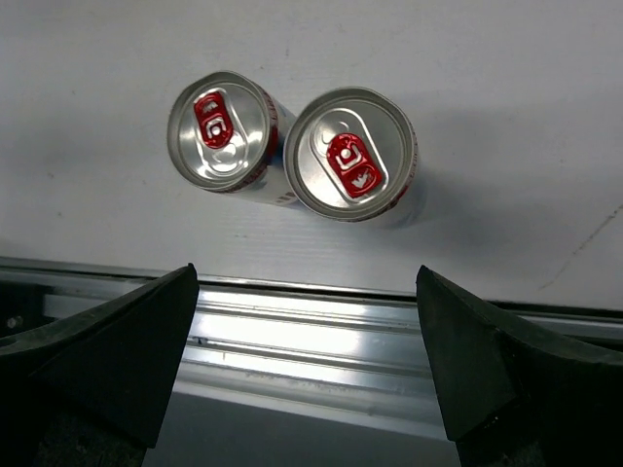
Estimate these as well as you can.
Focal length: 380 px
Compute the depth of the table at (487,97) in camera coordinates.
It's roughly 0.254 meters from the lens.
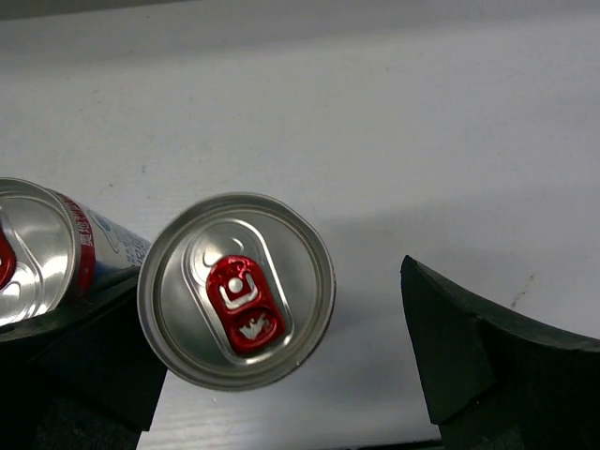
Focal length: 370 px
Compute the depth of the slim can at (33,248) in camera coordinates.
It's roughly 0.099 meters from the lens.
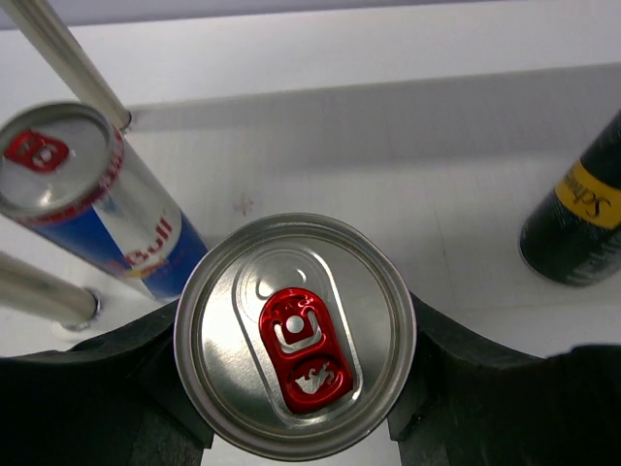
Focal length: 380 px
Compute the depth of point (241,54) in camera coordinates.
It's roughly 0.430 meters from the lens.
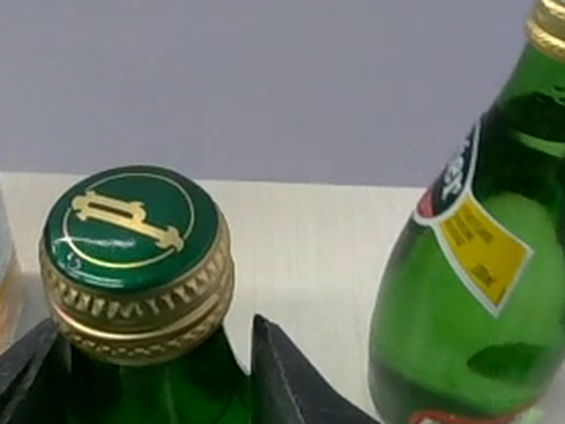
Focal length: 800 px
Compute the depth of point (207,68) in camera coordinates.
It's roughly 0.613 meters from the lens.
